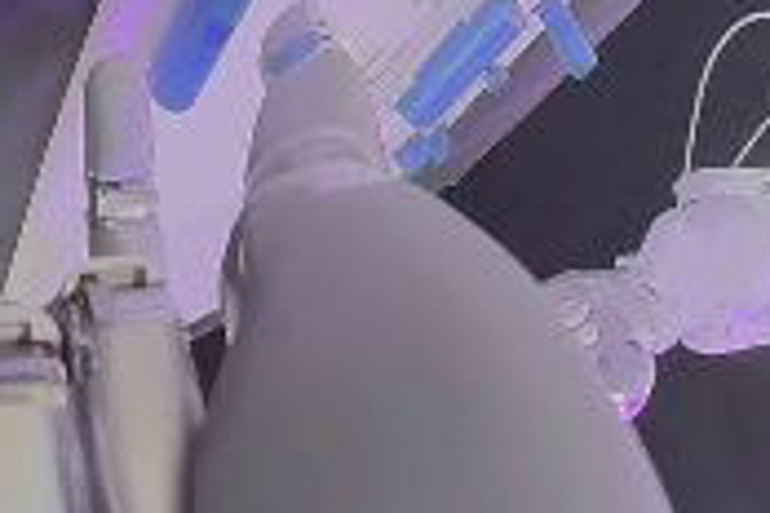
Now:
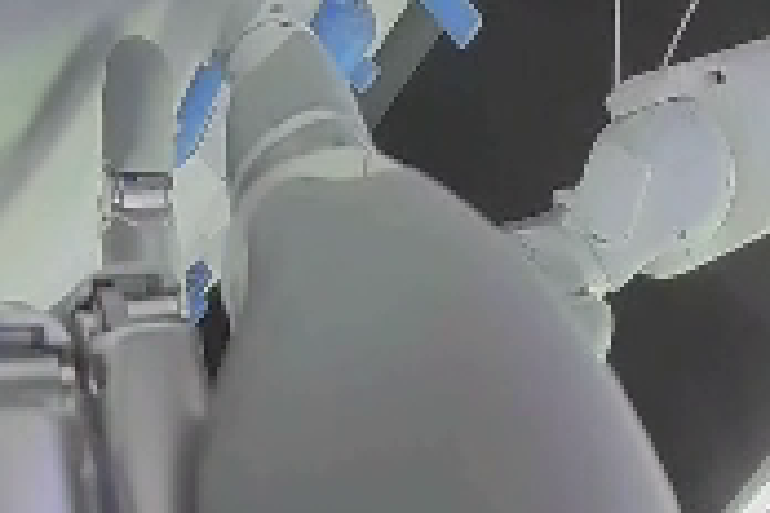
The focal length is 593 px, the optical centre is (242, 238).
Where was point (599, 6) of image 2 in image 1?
[687, 113]
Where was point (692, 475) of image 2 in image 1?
out of view
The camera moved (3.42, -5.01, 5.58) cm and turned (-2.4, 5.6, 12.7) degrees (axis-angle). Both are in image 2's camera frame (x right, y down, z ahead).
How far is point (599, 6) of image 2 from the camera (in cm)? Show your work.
In image 1: (687, 113)
Lens distortion: too large to triangulate
Depth by eye ~ 68.2 cm
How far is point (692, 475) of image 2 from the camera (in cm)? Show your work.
In image 1: out of view, so can't triangulate
Depth by eye ~ 93.9 cm
